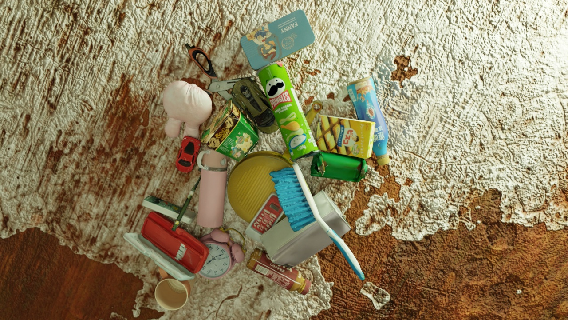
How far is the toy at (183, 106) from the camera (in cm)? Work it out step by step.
Edges: (177, 80), (177, 137)
True size across the line of sight ≈ 13.9 cm
Size in the image = 137 − 80 = 57 px
Focal length ≈ 410 px
Distance from the camera = focal length × true size / size in the image = 410 × 13.9 / 57 = 100.0 cm
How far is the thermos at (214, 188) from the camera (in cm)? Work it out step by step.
Edges: (211, 149), (211, 227)
True size across the line of sight ≈ 19.8 cm
Size in the image = 227 − 149 = 78 px
Distance from the camera = focal length × true size / size in the image = 410 × 19.8 / 78 = 104.1 cm
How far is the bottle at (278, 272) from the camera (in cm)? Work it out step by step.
Edges: (250, 256), (309, 289)
True size across the line of sight ≈ 17.8 cm
Size in the image = √((309 − 250)² + (289 − 256)²) = 68 px
Distance from the camera = focal length × true size / size in the image = 410 × 17.8 / 68 = 107.3 cm
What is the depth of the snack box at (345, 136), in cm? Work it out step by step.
Edges: (316, 132), (373, 141)
True size across the line of sight ≈ 14.1 cm
Size in the image = √((373 − 316)² + (141 − 132)²) = 58 px
Distance from the camera = focal length × true size / size in the image = 410 × 14.1 / 58 = 99.7 cm
